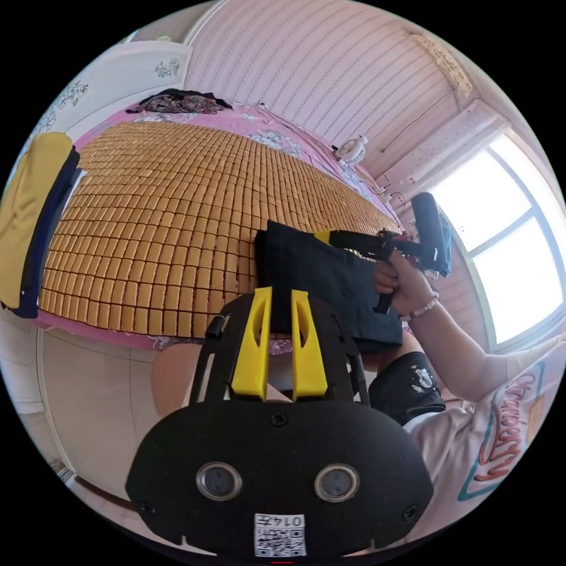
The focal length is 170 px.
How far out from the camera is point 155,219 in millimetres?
266

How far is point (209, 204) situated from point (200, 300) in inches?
9.41

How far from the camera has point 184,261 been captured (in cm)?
27.2

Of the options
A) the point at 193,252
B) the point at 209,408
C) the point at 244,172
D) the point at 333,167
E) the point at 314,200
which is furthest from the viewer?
the point at 333,167

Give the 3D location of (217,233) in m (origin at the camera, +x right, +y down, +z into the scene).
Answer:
(-0.143, -0.118, 0.328)

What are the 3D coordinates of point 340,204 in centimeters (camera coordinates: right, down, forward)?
(26.8, -40.3, 71.2)

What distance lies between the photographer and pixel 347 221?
667 mm

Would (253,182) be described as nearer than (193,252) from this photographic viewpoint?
No

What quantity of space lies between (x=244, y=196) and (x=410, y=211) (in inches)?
84.21

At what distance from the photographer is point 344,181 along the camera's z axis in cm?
91.9

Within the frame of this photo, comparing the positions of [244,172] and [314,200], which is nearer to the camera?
[244,172]

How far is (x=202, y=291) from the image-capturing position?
26.9 cm

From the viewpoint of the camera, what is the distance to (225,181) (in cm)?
40.5

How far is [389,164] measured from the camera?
1664 mm

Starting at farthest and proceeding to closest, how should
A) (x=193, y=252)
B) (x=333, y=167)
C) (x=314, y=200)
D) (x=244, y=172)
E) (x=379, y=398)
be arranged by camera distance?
(x=333, y=167), (x=314, y=200), (x=244, y=172), (x=379, y=398), (x=193, y=252)

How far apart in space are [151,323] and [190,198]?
0.29 metres

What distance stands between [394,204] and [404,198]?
0.519 ft

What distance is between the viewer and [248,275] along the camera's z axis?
0.33 m

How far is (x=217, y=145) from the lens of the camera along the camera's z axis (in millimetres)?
468

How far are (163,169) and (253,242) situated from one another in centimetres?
35.7

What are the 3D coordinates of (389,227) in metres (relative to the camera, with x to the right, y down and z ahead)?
(0.756, -0.440, 1.011)

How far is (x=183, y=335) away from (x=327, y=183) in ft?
2.94

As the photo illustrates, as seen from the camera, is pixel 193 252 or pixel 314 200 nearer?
pixel 193 252
